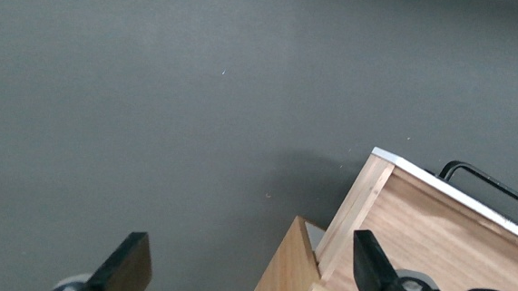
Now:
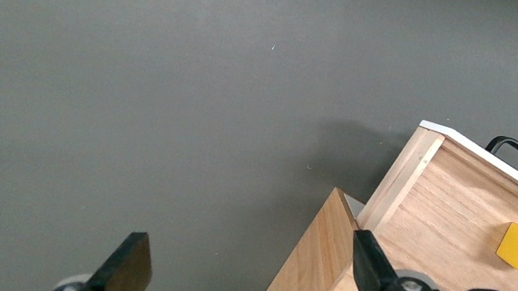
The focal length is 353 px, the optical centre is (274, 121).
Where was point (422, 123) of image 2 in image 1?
[374, 150]
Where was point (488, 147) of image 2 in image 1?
[442, 173]
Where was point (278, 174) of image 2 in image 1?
[235, 205]
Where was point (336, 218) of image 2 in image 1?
[295, 251]
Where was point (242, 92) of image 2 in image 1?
[193, 120]
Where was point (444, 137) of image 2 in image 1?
[394, 166]
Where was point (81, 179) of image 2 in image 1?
[24, 220]
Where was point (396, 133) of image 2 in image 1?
[357, 158]
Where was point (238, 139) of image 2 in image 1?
[191, 170]
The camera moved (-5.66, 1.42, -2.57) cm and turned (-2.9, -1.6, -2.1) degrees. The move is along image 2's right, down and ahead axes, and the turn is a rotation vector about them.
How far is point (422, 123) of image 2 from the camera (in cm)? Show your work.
In image 1: (374, 150)
Lens distortion: small
Without the rotation = (374, 150) rotated by (2.9, 1.6, 2.1) degrees = (384, 136)
Disparity in x = 384 − 422 = -38 px
Pixels from centre = 384 − 274 = 110 px
Depth = (focal length × move right − pixels from centre × move ahead) / disparity = (353 × (-5.66) − 110 × (-2.57)) / (-38) = (-1997.98 − (-282.7)) / (-38) = -1715.28 / (-38) = 45.1 cm
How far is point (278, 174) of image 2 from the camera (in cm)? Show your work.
In image 1: (235, 205)
Lens distortion: small
Without the rotation = (235, 205) rotated by (2.9, 1.6, 2.1) degrees = (243, 185)
Disparity in x = 243 − 278 = -35 px
Pixels from centre = 243 − 274 = -31 px
Depth = (focal length × move right − pixels from centre × move ahead) / disparity = (353 × (-5.66) − (-31) × (-2.57)) / (-35) = (-1997.98 − 79.67) / (-35) = -2077.65 / (-35) = 59.4 cm
